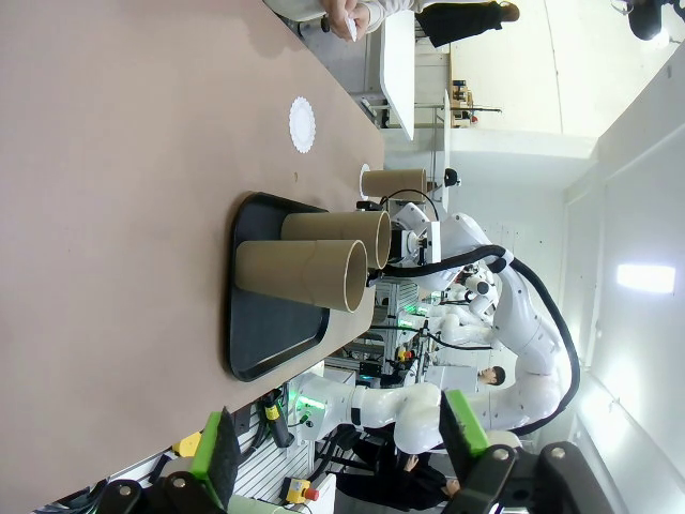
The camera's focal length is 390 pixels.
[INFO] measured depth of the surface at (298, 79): 60 centimeters.
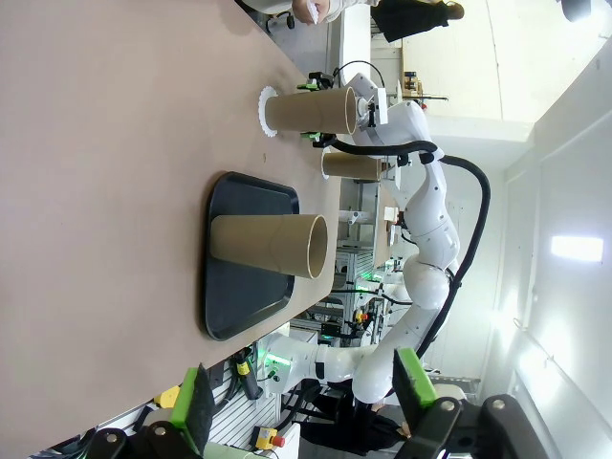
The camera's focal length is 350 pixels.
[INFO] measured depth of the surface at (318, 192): 96 centimeters.
